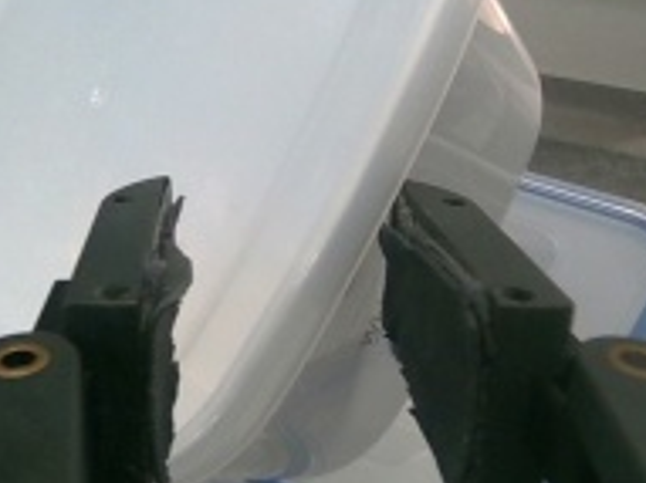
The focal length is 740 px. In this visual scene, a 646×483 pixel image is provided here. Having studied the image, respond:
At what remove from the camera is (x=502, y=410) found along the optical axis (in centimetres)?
7.9

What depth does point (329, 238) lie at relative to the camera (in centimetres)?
11.2

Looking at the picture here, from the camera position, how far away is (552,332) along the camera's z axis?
7.7 centimetres

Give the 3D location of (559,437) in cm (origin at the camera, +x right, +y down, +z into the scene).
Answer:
(2.3, 1.9, 7.6)

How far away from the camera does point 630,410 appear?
0.07m

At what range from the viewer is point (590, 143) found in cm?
163.8

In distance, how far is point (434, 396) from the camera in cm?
8.9

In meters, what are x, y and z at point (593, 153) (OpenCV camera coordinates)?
(0.554, -0.186, 1.614)

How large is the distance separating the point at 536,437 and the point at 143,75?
12.2 centimetres

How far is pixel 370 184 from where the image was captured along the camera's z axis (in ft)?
0.37

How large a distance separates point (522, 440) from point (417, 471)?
0.08 metres

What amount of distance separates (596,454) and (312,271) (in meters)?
0.05

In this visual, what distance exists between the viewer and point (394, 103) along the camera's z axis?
0.11 meters

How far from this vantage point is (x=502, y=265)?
3.33 inches

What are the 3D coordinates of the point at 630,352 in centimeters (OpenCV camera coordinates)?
(2.9, 1.1, 7.6)

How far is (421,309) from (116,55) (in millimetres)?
113
